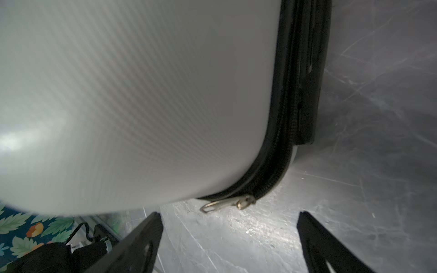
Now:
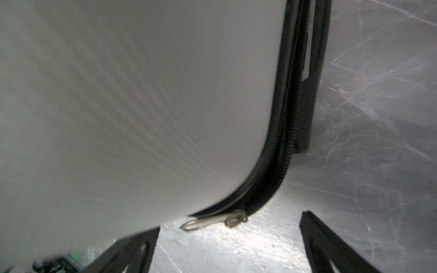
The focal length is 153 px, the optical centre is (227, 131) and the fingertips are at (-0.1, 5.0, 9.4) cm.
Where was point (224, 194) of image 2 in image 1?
[232, 180]
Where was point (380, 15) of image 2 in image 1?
[395, 1]
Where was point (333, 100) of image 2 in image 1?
[342, 91]
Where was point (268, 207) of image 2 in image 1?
[277, 193]
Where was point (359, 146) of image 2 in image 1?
[366, 137]
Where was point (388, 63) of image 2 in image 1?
[401, 51]
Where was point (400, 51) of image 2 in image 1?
[415, 37]
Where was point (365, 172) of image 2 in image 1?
[372, 162]
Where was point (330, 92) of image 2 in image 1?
[339, 84]
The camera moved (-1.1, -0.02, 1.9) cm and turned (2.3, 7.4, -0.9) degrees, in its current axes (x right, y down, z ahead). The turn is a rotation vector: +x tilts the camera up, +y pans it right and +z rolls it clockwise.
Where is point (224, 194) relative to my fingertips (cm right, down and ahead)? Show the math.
Match in image 1: (232, 180)
Lens distortion: small
Without the rotation = (232, 180) rotated by (-2.3, -7.4, 0.9) degrees = (211, 187)
Parallax in x = 211 - 224 = -13 px
Pixels from centre = 211 - 227 = -16 px
Depth = (focal length * move right - pixels from centre * move ahead) / parallax = (153 * (-1.1) - (-16) * 1.9) / (-13) = (-168.3 - (-30.4)) / (-13) = -137.9 / (-13) = 10.6 cm
Right of the camera ~ -0.2 cm
Down from the camera ~ 4.1 cm
Offset = (right, down, depth) - fingertips = (-0.2, 4.1, 10.6) - (-0.1, 5.0, 9.4) = (-0.1, -0.9, 1.2) cm
Between the fingers? maybe
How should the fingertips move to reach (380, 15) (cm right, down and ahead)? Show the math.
Match in image 1: (395, 1)
Lens distortion: small
Without the rotation = (395, 1) rotated by (-2.3, -7.4, 0.9) degrees = (354, 27)
Parallax in x = 354 - 380 = -26 px
Pixels from centre = 354 - 227 = 127 px
Depth = (focal length * move right - pixels from centre * move ahead) / parallax = (153 * (-1.1) - 127 * 1.9) / (-26) = (-168.3 - 241.3) / (-26) = -409.6 / (-26) = 15.8 cm
Right of the camera ~ 15.9 cm
Down from the camera ~ -11.4 cm
Offset = (right, down, depth) - fingertips = (15.9, -11.4, 15.8) - (-0.1, 5.0, 9.4) = (16.0, -16.4, 6.4) cm
Between the fingers? no
